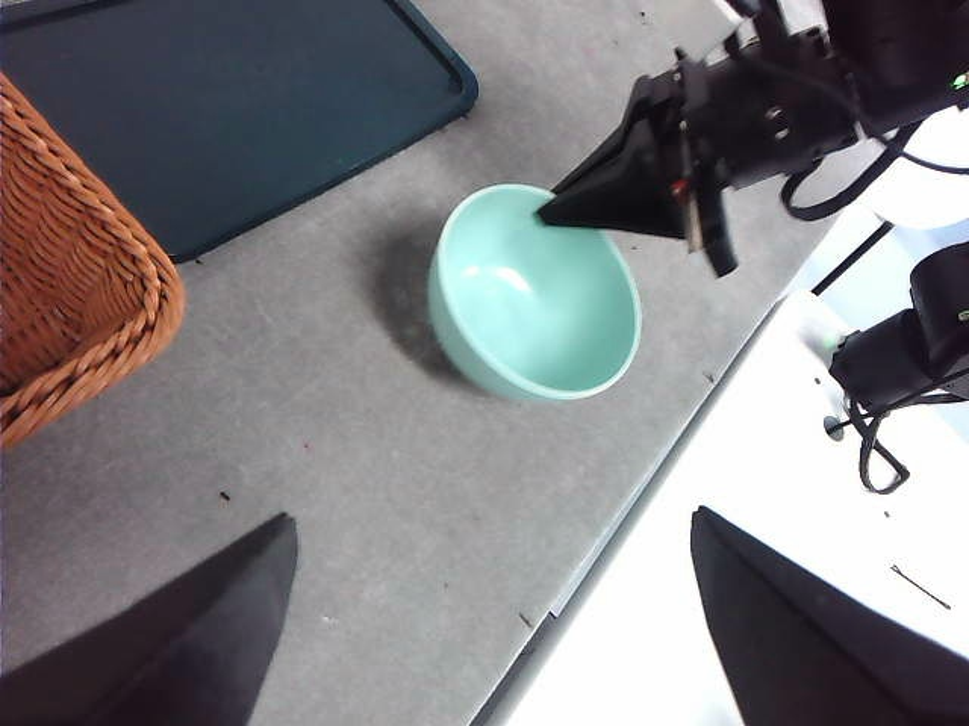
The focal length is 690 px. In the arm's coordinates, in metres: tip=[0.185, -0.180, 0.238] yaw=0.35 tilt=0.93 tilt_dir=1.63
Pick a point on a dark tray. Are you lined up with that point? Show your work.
Dark tray: at (229, 106)
Spot straight below the gripper: (316, 666)
Error right in the image ≈ -0.089 m
Error up in the image ≈ 0.285 m
Image right, in the arm's axes = (cos(yaw), sin(yaw)) = (cos(0.35), sin(0.35)) = (0.939, 0.343)
Image up, in the arm's axes = (-sin(yaw), cos(yaw)) = (-0.343, 0.939)
Move = error right * image right + error up * image up = -0.089 * (0.939, 0.343) + 0.285 * (-0.343, 0.939) = (-0.181, 0.237) m
New position = tip + move = (0.185, -0.180) + (-0.181, 0.237) = (0.004, 0.057) m
Distance to move = sqrt((-0.181)^2 + 0.237^2) = 0.298 m
Lined up (within 0.02 m)? 0.298 >= 0.02, so no
